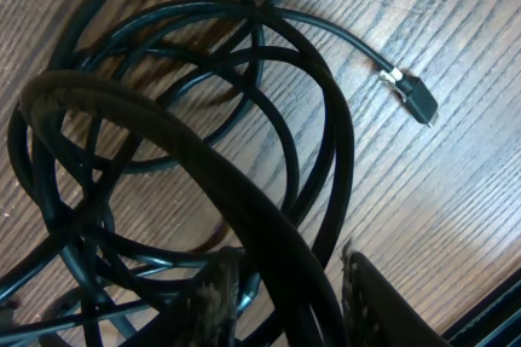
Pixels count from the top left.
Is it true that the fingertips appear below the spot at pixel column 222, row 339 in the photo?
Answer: No
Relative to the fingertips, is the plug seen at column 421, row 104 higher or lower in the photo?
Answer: Higher
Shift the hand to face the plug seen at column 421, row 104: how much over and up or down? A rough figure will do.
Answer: Right: 6 centimetres / up: 0 centimetres
